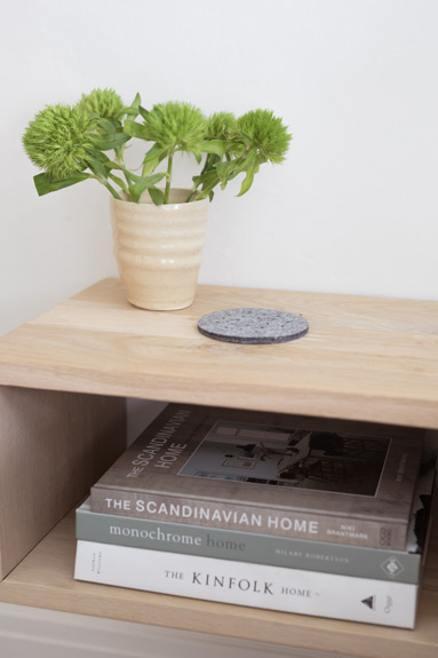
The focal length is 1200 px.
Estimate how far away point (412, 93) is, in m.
1.152
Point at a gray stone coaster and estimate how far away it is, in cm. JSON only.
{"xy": [253, 326], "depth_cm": 106.8}
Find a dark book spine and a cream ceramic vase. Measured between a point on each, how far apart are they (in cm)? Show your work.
Dark book spine: pixel (249, 518), depth ≈ 100.9 cm
Cream ceramic vase: pixel (159, 250), depth ≈ 110.3 cm
Difference across the image ≈ 24.6 cm
Depth difference = 110.3 - 100.9 = 9.4 cm
Total distance = √(difference across the image² + depth difference²) = √(24.6² + 9.4²) = 26.3 cm
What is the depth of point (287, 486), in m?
1.031
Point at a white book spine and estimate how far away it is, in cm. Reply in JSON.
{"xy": [249, 585], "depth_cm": 101.2}
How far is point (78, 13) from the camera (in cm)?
121.5
